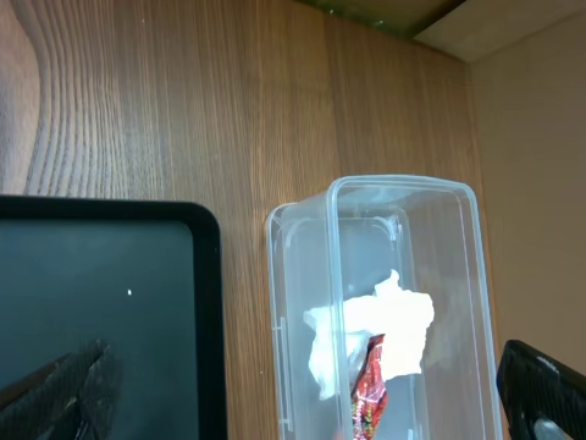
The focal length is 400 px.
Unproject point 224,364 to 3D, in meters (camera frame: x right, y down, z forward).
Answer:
(-0.057, 0.121, 0.333)

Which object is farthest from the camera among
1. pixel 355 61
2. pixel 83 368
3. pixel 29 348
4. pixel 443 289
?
pixel 355 61

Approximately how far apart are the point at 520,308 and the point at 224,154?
446mm

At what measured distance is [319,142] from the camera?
436mm

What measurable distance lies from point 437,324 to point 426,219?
120 mm

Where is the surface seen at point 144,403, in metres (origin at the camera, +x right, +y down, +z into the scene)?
(-0.115, 0.143, 0.310)

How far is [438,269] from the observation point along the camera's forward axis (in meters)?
0.436

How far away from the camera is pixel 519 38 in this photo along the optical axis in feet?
1.739

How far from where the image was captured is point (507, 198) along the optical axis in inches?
21.56

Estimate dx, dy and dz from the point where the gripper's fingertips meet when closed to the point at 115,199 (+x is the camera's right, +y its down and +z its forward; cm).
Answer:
(-13.7, -4.9, 20.9)

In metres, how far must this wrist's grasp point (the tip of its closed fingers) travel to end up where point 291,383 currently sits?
0.302

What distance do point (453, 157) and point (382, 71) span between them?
0.531ft

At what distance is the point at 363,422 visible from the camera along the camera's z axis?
38.4 centimetres

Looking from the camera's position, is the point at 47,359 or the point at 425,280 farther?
the point at 425,280

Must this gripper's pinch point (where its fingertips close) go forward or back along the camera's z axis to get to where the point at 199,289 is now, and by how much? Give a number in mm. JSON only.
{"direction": "forward", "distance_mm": 245}

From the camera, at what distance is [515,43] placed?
21.10 inches

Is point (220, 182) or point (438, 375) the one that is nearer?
point (220, 182)

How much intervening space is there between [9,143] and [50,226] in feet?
0.215

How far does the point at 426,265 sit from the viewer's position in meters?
0.451

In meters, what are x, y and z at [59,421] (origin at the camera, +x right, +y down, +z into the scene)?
(-0.045, 0.038, 0.077)

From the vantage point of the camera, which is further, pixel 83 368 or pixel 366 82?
pixel 366 82

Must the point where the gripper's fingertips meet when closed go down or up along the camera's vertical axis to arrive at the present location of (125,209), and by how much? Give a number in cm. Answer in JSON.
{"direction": "up", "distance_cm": 4.2}

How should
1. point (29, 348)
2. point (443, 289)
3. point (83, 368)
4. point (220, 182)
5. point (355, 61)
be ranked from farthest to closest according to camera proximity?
1. point (355, 61)
2. point (443, 289)
3. point (220, 182)
4. point (29, 348)
5. point (83, 368)

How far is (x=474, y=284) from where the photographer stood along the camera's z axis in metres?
0.397

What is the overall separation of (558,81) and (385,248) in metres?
0.315

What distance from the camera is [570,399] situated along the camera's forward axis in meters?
0.067

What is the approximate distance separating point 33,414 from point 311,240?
0.283 metres
